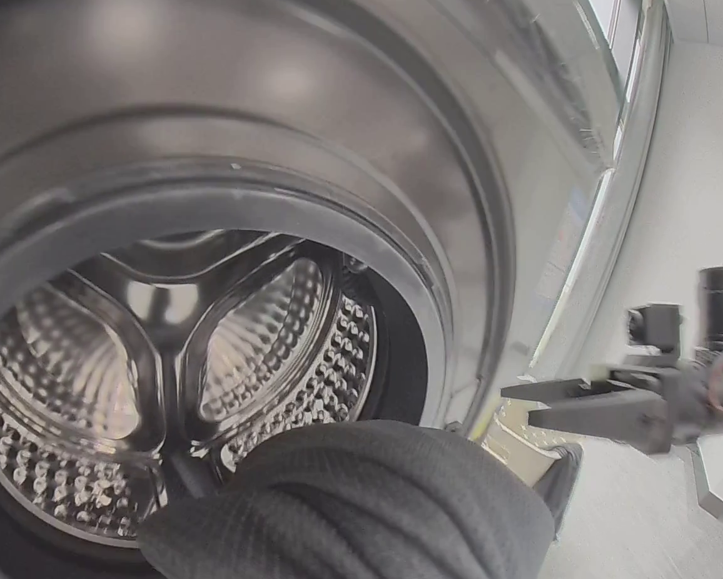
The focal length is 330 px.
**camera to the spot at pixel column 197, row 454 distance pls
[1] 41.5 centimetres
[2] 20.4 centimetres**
[1] 41.5 centimetres

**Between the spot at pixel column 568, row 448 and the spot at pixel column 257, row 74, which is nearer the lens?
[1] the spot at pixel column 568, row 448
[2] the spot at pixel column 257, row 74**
[2] the spot at pixel column 257, row 74

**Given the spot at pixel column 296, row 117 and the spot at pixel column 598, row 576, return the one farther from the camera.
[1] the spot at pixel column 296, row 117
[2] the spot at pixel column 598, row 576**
[2] the spot at pixel column 598, row 576

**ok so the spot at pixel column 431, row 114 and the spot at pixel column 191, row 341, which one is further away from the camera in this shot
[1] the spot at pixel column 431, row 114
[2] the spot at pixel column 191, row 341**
[2] the spot at pixel column 191, row 341

